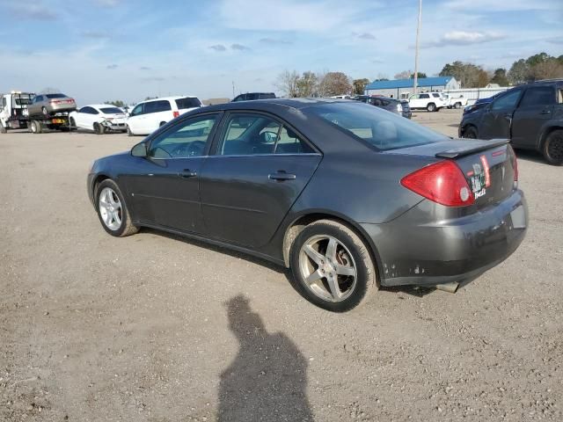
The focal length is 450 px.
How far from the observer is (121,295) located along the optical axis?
3.93 meters

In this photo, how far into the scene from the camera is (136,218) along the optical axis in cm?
512

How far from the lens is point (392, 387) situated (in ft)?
8.53

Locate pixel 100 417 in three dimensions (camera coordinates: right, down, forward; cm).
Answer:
(-98, 112, 245)

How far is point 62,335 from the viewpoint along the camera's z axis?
10.8ft

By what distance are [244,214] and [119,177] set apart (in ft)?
6.77

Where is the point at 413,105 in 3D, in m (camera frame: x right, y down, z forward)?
(12.91, -10.25, 44.09)

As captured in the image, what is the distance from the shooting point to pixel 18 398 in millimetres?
2607

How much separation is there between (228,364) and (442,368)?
132 centimetres

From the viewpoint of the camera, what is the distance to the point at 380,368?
2779 mm

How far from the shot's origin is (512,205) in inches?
131

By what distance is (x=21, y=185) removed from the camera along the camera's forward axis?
9688 millimetres

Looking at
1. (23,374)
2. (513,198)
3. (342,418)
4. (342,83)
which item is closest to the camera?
(342,418)

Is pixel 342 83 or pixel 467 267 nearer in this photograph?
pixel 467 267

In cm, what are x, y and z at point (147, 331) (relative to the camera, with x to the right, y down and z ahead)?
(-99, 88, 332)

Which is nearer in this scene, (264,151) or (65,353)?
(65,353)

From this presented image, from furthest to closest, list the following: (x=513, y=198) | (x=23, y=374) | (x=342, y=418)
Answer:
(x=513, y=198)
(x=23, y=374)
(x=342, y=418)

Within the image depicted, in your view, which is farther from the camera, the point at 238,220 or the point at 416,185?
the point at 238,220

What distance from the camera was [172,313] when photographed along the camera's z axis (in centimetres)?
358

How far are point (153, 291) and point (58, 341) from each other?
93 centimetres

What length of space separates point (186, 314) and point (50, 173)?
30.0 feet

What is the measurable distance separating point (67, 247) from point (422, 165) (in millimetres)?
4217

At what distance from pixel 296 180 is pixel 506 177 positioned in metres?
1.58
